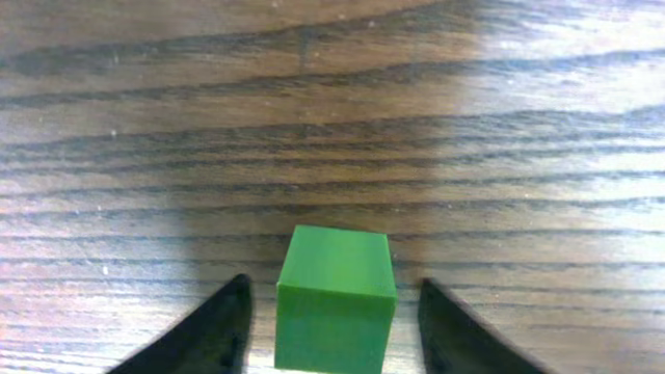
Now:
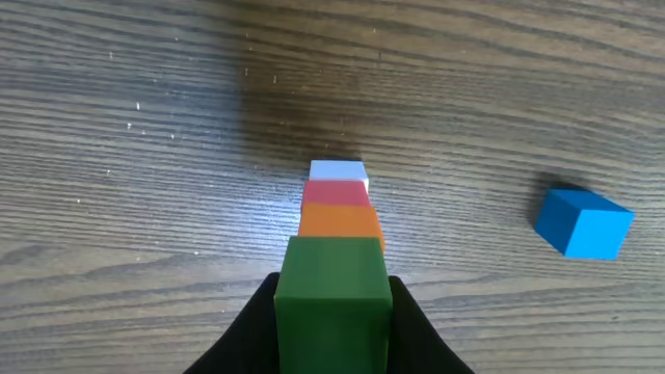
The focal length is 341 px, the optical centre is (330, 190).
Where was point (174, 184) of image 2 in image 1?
out of view
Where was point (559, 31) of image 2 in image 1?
out of view
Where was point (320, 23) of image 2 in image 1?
out of view
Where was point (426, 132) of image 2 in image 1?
out of view
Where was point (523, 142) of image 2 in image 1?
out of view
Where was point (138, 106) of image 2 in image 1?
out of view
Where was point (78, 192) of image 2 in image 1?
out of view
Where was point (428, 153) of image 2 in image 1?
out of view
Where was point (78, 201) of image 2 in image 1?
out of view
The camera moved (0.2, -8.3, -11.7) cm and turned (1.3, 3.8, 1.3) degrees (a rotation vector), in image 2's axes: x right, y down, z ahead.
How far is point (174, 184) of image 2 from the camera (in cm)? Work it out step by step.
Match in image 1: out of view, so can't triangulate
Depth by eye ≈ 17.3 cm
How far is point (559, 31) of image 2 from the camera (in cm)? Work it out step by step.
Match in image 1: out of view, so can't triangulate
Depth by eye ≈ 15.3 cm
